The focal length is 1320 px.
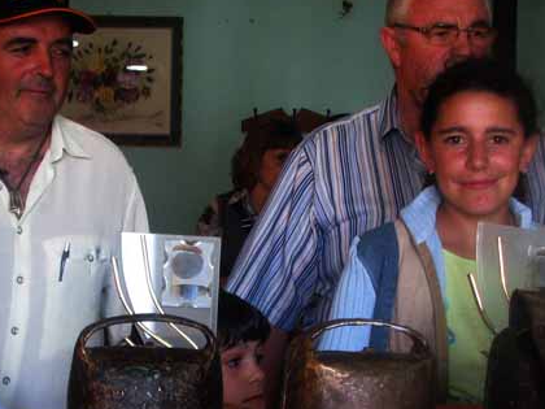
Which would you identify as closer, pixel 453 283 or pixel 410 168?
pixel 453 283

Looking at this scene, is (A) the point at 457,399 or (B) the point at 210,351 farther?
(A) the point at 457,399

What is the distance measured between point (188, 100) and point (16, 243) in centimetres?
374

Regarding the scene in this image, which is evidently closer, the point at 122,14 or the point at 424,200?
the point at 424,200

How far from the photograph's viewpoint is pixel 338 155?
251 cm

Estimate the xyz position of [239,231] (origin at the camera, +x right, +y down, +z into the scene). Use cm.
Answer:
(-12, 10, 467)

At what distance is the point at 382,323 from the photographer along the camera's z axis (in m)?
1.18

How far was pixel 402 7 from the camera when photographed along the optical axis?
8.08 feet

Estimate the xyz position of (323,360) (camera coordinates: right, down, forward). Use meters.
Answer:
(0.05, 0.14, 1.18)

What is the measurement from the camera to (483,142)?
2038 millimetres

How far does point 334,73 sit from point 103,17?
3.71ft

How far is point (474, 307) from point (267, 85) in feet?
14.7

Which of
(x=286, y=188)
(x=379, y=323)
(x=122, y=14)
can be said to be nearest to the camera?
(x=379, y=323)

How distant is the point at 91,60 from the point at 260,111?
32.8 inches

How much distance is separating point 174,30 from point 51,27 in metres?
3.60

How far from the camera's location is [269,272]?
8.00 ft

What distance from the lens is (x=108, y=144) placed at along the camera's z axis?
2.78 meters

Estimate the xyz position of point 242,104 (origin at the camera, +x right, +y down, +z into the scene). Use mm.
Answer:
(-146, -477, 6363)

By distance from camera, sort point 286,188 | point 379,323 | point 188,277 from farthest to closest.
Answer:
point 286,188 > point 188,277 > point 379,323

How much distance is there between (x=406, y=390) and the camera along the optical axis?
1185 millimetres

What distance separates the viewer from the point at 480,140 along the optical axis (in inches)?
80.3

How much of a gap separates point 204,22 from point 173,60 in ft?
0.78

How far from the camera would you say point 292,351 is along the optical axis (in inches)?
48.4
